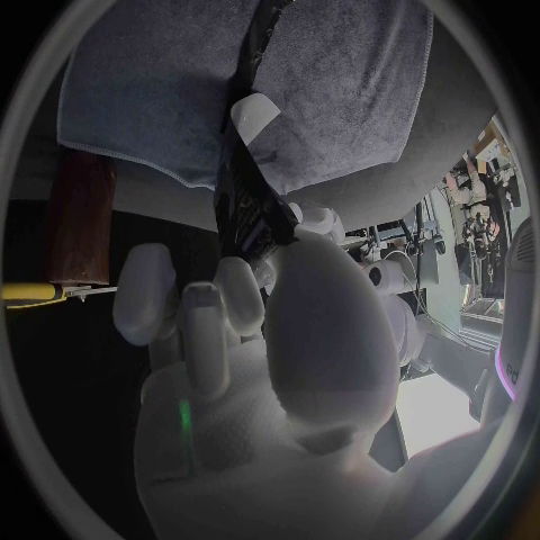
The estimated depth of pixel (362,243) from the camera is 139 cm.
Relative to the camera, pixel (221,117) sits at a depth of 11 cm.
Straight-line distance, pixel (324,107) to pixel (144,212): 32 cm.
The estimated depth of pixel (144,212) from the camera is 23 cm.
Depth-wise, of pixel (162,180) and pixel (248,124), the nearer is pixel (248,124).
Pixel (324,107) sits 11 cm from the camera.
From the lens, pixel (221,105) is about 10 cm away.
